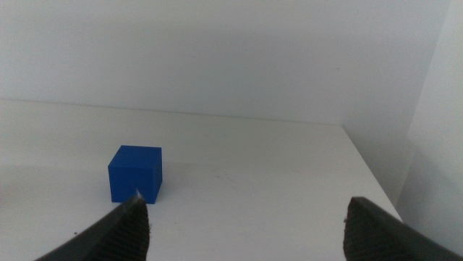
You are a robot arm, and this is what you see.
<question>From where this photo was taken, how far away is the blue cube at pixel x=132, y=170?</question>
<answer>368 mm.</answer>
